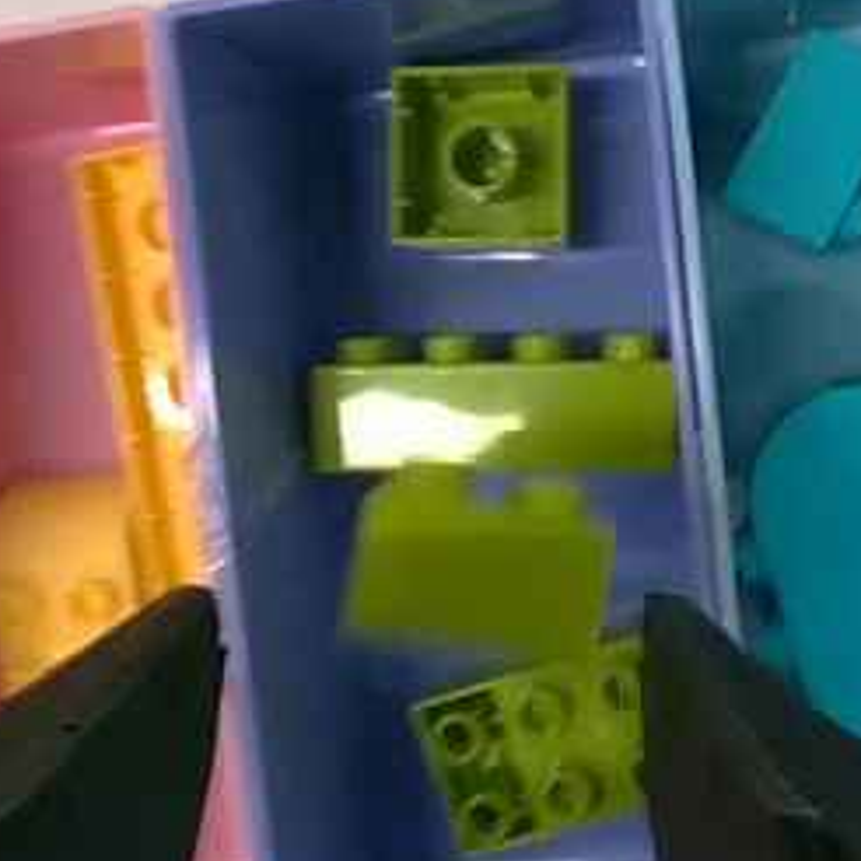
What is the true length of the blurred lime brick, not its size in pixels? [mm] 35 millimeters
Do you know how wide the blurred lime brick is? [mm] 22 millimeters
Say the depth of the blurred lime brick. [mm] 186 millimeters
